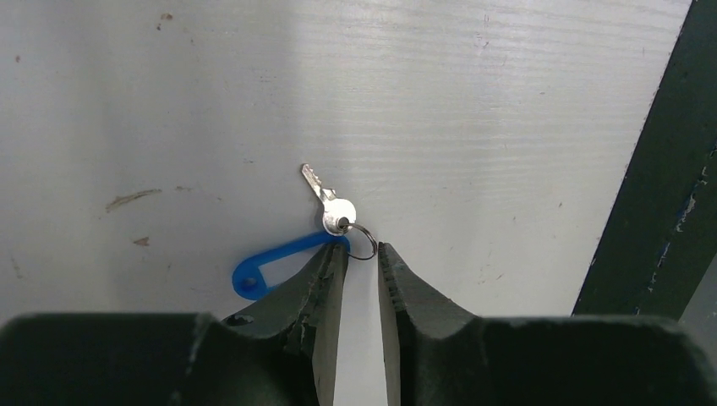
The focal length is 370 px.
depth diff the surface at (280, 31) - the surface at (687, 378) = 8cm
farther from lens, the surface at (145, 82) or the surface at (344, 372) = the surface at (344, 372)
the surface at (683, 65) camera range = 18cm
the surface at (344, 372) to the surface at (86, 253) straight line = 13cm
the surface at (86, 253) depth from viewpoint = 12cm
